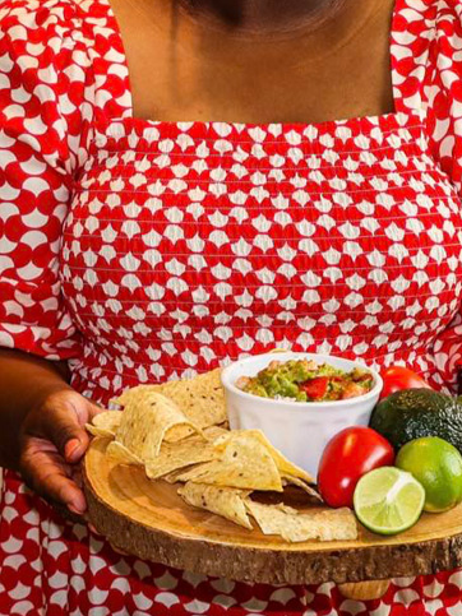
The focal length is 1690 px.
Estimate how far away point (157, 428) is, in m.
1.206
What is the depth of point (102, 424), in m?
1.260
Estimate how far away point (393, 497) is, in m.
1.121
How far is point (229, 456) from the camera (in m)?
1.169
